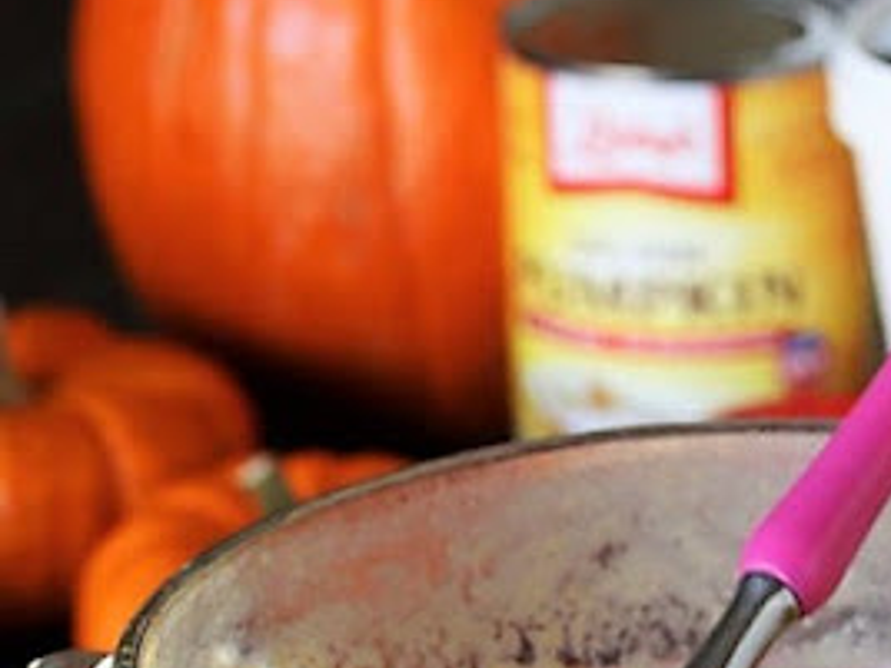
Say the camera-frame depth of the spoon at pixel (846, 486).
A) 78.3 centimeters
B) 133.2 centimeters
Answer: A
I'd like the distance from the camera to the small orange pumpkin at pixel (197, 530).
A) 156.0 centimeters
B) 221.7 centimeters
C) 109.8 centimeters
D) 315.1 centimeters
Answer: C
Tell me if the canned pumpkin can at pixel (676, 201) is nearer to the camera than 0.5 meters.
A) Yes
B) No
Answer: B
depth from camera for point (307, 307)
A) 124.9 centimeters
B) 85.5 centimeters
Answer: A
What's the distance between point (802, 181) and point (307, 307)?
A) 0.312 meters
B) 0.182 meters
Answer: B
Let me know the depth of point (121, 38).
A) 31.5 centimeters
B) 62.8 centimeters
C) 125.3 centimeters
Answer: C
